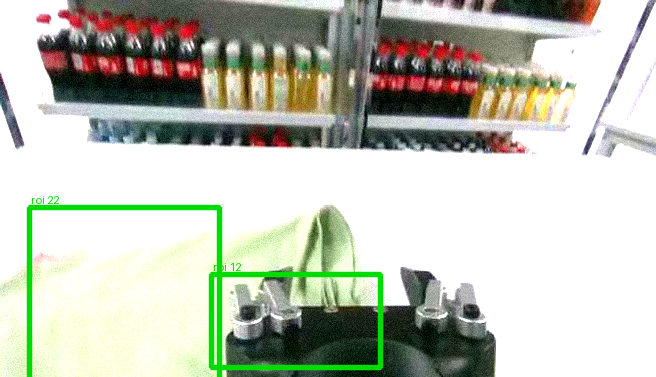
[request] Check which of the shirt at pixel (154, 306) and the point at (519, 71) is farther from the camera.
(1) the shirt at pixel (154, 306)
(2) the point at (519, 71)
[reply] 2
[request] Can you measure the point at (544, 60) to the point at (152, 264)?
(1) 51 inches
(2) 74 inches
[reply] 2
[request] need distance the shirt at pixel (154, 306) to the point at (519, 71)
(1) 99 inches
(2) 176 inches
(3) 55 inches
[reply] 3
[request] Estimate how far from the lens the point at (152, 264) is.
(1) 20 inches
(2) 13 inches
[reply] 2
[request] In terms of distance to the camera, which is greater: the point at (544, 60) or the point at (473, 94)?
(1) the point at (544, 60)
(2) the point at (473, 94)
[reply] 1
